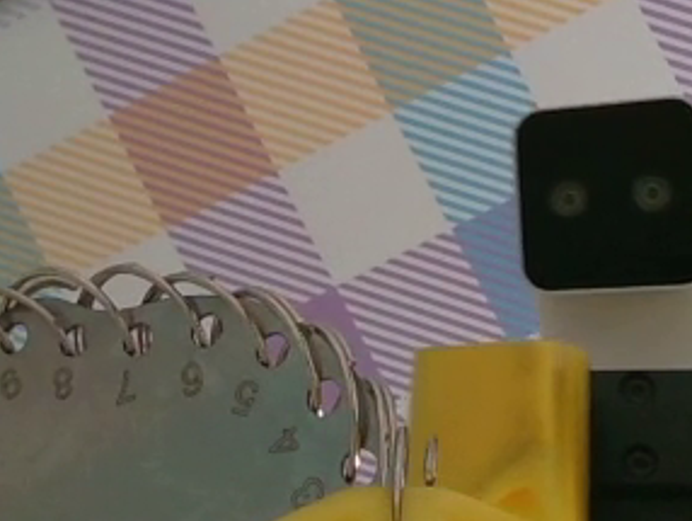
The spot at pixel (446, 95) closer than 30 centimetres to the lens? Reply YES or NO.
NO
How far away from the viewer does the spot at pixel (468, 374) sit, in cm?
13.7 centimetres
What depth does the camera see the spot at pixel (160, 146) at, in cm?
65.6 centimetres
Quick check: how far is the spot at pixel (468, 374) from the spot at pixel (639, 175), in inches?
3.4 inches
